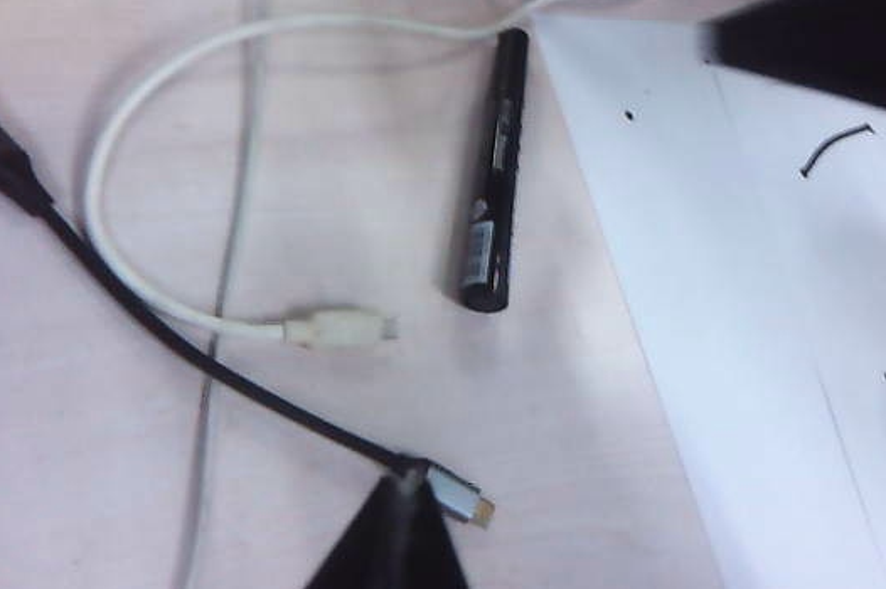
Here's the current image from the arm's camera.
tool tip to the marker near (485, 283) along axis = 16.3 cm
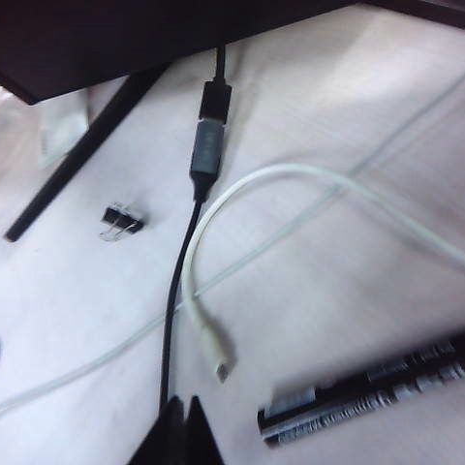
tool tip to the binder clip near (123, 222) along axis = 21.0 cm
